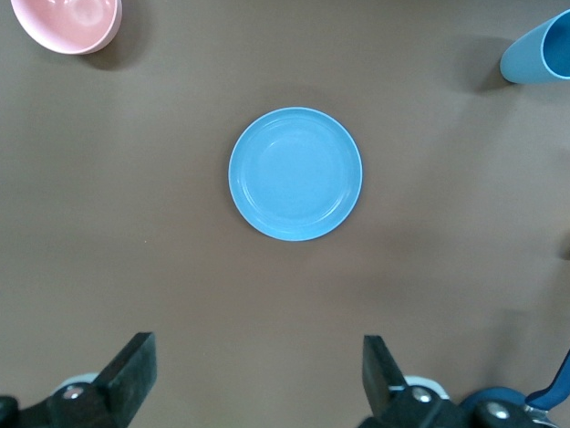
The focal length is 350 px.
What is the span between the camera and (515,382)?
0.615m

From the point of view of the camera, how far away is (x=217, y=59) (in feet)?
1.686

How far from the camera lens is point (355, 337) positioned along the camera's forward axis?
599 mm

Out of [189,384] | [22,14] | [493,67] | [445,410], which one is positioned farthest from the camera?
[189,384]

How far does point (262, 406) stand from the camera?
627mm

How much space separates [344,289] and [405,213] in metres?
0.159

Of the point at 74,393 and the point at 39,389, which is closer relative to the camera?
the point at 74,393

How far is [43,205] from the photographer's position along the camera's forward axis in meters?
0.559

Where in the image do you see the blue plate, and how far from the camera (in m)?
(296,174), 0.542 m

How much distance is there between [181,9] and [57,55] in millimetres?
197

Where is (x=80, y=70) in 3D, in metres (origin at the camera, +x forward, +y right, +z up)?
(0.518, -0.302, 0.212)

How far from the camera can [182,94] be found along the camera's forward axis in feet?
1.719

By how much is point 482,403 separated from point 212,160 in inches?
19.41

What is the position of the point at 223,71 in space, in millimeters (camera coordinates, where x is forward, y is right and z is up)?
(517, -90, 209)

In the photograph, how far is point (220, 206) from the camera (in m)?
0.557

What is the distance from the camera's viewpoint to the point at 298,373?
0.614 m

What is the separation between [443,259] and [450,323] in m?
0.116

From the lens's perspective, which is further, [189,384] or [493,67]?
[189,384]
